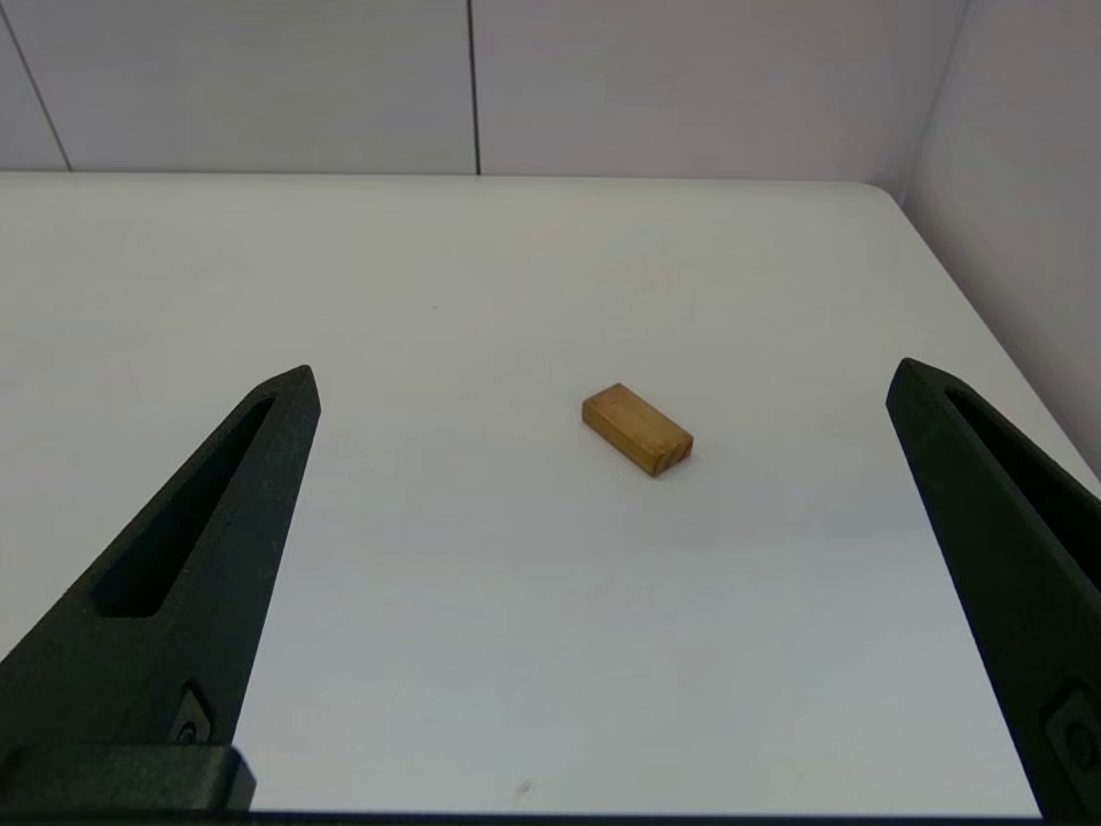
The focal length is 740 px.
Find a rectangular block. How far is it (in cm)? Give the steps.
Location: (638, 429)
Opposite edges: (593, 395), (679, 463)
Span in the image = √((679 - 593)² + (463 - 395)²) = 110 px
Physical span ≈ 6.2 cm
Distance = focal length · physical span / span in the image = 740 · 6.2 / 110 = 41.7 cm
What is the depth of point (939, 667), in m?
0.300
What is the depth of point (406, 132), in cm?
64.5
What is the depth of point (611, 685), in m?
0.295
